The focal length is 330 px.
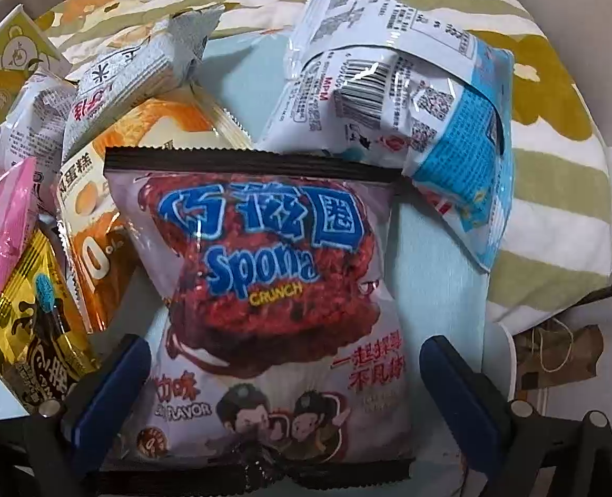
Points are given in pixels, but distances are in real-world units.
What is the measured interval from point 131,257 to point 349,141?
0.321ft

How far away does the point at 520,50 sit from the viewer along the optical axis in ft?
1.250

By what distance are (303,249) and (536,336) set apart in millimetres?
577

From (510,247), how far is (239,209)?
36.9cm

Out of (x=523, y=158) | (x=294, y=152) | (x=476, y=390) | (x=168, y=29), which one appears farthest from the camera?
(x=523, y=158)

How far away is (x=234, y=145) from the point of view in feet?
0.457

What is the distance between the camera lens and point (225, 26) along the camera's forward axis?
521 mm

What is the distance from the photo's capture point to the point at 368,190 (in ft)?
0.373

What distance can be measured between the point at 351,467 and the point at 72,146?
0.200 m

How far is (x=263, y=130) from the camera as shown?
17.4 centimetres

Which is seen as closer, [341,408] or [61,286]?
[341,408]

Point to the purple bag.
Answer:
(266, 310)

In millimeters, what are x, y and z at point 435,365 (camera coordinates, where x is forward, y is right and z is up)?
(92, 42, -37)

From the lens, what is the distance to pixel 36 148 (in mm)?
151

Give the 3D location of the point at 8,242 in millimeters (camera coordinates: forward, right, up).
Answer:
(123, -166, 3)

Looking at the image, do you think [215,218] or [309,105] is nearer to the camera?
[215,218]

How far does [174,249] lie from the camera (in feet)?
0.268

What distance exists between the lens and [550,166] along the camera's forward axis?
31.9cm
